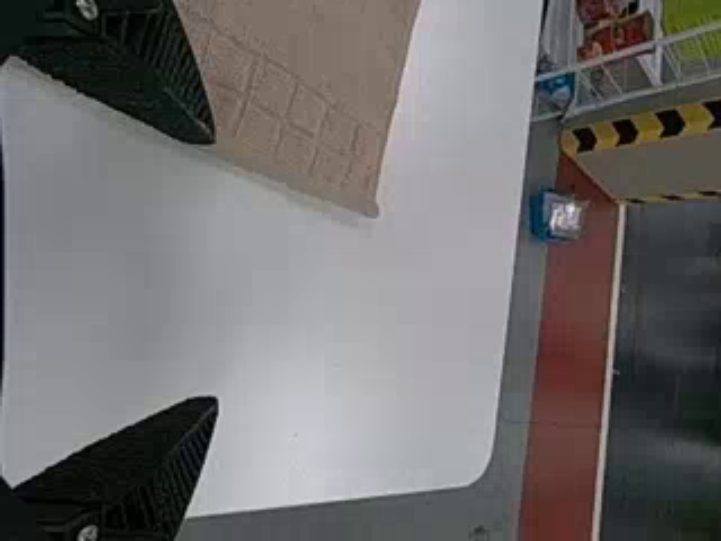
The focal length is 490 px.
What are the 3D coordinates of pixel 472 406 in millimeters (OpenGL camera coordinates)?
(107, -130, -456)

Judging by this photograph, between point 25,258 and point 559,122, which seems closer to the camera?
point 25,258

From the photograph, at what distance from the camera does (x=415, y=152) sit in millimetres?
413

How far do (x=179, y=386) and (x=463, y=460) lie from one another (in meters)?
0.279

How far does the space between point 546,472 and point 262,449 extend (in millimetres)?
2246

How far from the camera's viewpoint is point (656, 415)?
3.292m

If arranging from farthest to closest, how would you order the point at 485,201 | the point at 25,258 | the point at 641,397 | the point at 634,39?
1. the point at 641,397
2. the point at 634,39
3. the point at 485,201
4. the point at 25,258

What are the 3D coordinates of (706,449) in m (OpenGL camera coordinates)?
(3.266, -1.700, -4.270)

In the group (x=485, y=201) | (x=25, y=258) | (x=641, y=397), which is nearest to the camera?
(x=25, y=258)

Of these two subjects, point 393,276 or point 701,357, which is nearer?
point 393,276

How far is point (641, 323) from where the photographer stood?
3082 millimetres

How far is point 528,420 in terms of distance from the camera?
2075mm

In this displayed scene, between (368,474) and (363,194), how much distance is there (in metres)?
0.211

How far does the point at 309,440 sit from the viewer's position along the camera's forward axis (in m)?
0.337

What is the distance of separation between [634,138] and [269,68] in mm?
2264

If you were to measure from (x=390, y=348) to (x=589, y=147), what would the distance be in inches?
89.28

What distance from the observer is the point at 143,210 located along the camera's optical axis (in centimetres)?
27.0

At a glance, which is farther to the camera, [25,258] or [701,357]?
[701,357]

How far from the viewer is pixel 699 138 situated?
6.580 feet

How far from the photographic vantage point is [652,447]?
3.204m

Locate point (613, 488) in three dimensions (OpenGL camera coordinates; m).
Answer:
(1.494, -1.286, -2.728)

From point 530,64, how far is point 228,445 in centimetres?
50.1

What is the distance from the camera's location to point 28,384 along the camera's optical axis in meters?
0.237
